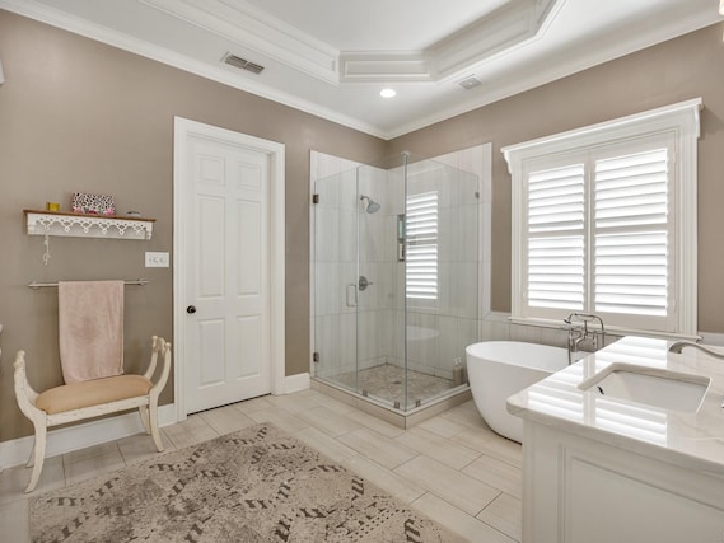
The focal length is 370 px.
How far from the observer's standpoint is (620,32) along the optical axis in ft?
8.35

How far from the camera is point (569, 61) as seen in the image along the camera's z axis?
9.48 ft

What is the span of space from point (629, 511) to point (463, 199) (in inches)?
116

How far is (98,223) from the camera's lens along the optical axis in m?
2.58

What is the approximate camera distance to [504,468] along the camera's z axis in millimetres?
2231

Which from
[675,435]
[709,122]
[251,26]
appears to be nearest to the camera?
[675,435]

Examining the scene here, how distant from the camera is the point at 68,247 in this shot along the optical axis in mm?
2567

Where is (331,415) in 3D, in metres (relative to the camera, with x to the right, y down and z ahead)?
(-0.25, 1.20, 3.13)

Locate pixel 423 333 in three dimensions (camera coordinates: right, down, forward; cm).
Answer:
(54, 55, 324)

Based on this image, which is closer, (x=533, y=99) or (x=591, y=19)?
(x=591, y=19)

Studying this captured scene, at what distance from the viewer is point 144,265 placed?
113 inches

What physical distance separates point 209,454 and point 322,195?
8.08ft

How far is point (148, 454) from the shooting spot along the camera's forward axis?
8.25 ft

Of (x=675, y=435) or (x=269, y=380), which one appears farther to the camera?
(x=269, y=380)

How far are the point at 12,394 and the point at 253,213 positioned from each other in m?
2.07

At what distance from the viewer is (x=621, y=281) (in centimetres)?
265

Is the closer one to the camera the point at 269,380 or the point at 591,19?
the point at 591,19

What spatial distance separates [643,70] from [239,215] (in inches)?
132

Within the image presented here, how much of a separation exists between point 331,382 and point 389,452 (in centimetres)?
129

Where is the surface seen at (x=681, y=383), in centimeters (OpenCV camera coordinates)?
(114, 40, 127)

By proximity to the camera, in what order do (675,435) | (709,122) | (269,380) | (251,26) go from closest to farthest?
(675,435) → (709,122) → (251,26) → (269,380)

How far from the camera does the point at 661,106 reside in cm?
248

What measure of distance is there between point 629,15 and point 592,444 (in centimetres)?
287
